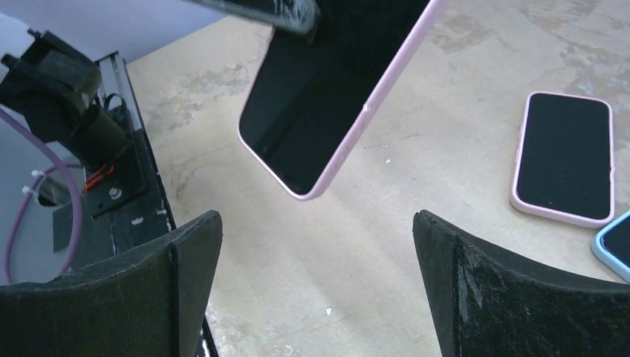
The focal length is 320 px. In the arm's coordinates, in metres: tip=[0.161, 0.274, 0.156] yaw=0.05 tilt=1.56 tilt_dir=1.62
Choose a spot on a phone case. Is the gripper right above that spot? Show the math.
Phone case: at (609, 259)
Spot straight below the gripper: (356, 310)
Error right in the picture ≈ 0.192 m
Error up in the picture ≈ 0.021 m
Picture right, in the arm's axes = (cos(yaw), sin(yaw)) = (cos(0.05), sin(0.05)) = (0.999, 0.050)
Picture up, in the arm's axes = (-sin(yaw), cos(yaw)) = (-0.050, 0.999)
Move = error right × picture right + error up × picture up = 0.192 × (0.999, 0.050) + 0.021 × (-0.050, 0.999) = (0.191, 0.031) m
New position = tip + move = (0.161, 0.274) + (0.191, 0.031) = (0.352, 0.305) m
Distance to move = √(0.191² + 0.031²) = 0.193 m
Lined up (within 0.02 m)? 0.193 ≥ 0.02, so no
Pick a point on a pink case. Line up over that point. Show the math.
Pink case: at (587, 222)
Spot straight below the gripper: (356, 310)
Error right in the picture ≈ 0.192 m
Error up in the picture ≈ 0.053 m
Picture right, in the arm's axes = (cos(yaw), sin(yaw)) = (cos(0.05), sin(0.05)) = (0.999, 0.050)
Picture up, in the arm's axes = (-sin(yaw), cos(yaw)) = (-0.050, 0.999)
Move = error right × picture right + error up × picture up = 0.192 × (0.999, 0.050) + 0.053 × (-0.050, 0.999) = (0.189, 0.063) m
New position = tip + move = (0.161, 0.274) + (0.189, 0.063) = (0.350, 0.337) m
Distance to move = √(0.189² + 0.063²) = 0.199 m
Lined up to begin with (within 0.02 m)? 0.199 ≥ 0.02, so no
